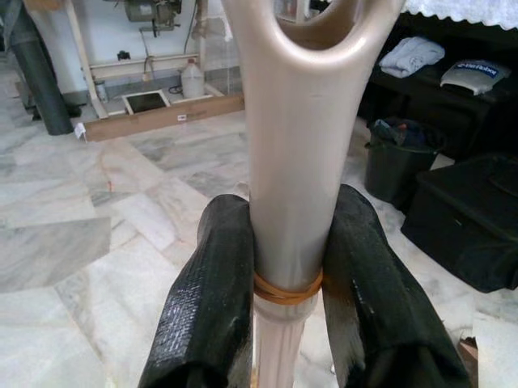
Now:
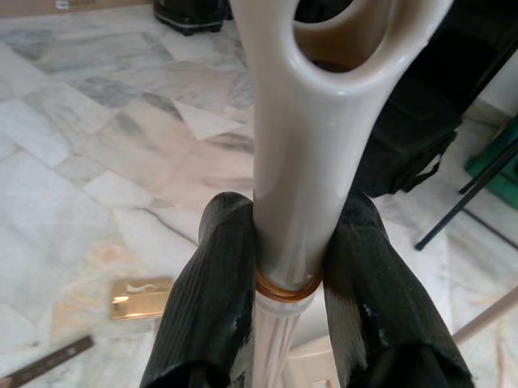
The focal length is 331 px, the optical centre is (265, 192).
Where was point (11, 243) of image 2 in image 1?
[121, 319]
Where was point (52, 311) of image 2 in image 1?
out of view
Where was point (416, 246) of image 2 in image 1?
out of view
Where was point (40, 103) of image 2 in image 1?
[156, 195]
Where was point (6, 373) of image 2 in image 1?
out of view
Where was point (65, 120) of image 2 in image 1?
[174, 209]
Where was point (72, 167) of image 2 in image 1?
[176, 251]
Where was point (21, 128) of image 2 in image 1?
[141, 217]
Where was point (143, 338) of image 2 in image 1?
out of view
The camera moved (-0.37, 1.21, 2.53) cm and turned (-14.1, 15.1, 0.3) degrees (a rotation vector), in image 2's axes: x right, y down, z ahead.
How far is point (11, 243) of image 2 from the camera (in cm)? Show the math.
Same point in image 1: (121, 319)
Lens distortion: small
With the camera's turn undone = (121, 319) rotated by (14.1, -15.1, -0.3) degrees = (16, 246)
Disparity in x = 16 − 11 = 5 px, too small to triangulate
Estimated depth ≈ 82.5 cm
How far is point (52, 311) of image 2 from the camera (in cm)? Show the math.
Same point in image 1: out of view, so can't triangulate
Estimated depth ≈ 74.5 cm
